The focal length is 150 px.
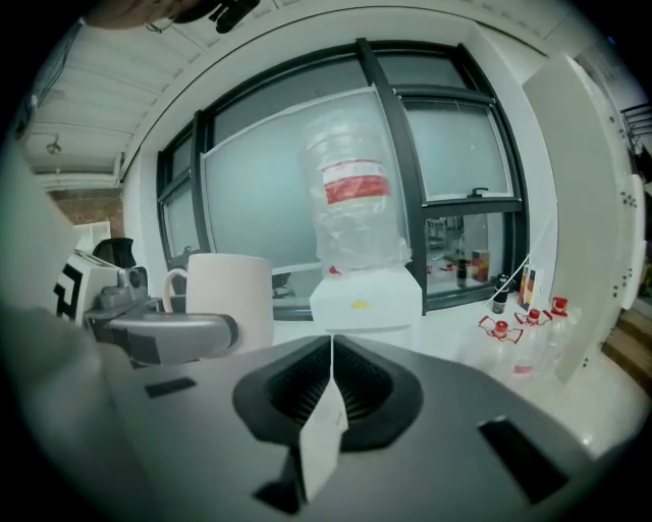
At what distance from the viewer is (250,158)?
991 millimetres

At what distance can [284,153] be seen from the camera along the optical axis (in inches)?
36.77

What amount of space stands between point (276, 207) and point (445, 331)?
4.349ft

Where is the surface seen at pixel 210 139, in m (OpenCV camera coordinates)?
(-1.218, -1.247, 1.090)

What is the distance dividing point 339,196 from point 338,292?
0.245 m

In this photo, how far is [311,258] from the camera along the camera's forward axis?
1060 mm

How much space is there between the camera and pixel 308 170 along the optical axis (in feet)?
1.285

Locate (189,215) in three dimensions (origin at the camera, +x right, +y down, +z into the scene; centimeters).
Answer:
(-143.6, -46.7, 123.2)

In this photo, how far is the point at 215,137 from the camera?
109.5cm

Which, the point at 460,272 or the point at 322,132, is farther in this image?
the point at 460,272

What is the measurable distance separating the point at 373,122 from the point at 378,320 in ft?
3.755

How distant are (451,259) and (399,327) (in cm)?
101.2

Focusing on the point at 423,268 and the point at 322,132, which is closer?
the point at 322,132

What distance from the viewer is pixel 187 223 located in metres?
1.260

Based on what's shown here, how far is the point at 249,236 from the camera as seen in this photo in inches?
44.49

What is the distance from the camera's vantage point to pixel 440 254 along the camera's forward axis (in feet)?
3.321

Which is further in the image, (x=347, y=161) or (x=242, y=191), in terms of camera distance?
(x=242, y=191)

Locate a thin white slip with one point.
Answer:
[324, 439]
